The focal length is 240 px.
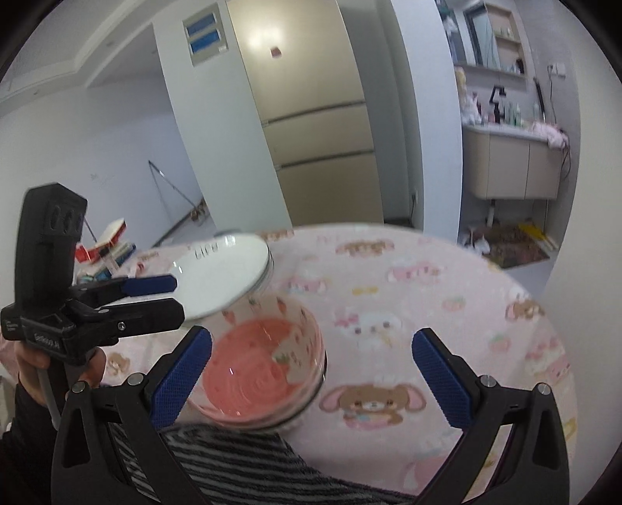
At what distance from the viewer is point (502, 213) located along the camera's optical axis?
1439 millimetres

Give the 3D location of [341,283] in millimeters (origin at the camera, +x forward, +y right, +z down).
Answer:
(339, 45, 35)

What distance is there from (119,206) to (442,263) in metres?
3.045

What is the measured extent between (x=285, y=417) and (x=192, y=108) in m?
2.055

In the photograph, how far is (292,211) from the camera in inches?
51.64

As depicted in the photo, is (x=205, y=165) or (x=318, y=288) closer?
(x=318, y=288)

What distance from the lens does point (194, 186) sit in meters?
3.275

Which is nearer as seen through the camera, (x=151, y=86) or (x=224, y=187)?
(x=224, y=187)

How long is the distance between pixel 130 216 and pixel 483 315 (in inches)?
124.04

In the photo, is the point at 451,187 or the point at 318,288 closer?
the point at 318,288

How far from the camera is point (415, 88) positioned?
2.772ft

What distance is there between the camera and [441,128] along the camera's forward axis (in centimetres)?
93.2

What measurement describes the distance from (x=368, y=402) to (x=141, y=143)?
3.463m

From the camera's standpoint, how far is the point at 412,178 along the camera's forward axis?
1402mm

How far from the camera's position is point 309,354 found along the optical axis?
0.676ft

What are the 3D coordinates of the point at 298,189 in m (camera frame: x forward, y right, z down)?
(1.224, -0.059, -0.366)

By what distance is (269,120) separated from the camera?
40.01 inches

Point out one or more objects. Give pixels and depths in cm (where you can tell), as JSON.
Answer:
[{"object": "striped grey fabric", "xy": [233, 466]}, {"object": "bowls", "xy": [264, 366], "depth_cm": 22.0}, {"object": "plates", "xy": [230, 272]}]
